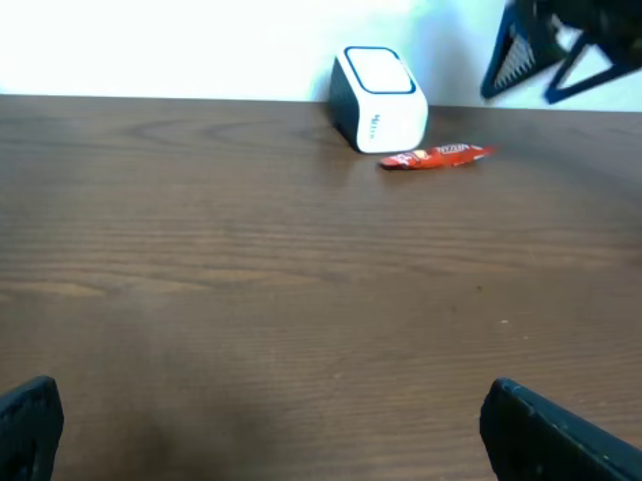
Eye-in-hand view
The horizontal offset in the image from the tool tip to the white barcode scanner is 12 cm to the right.
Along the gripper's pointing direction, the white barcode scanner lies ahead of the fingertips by 43 cm.
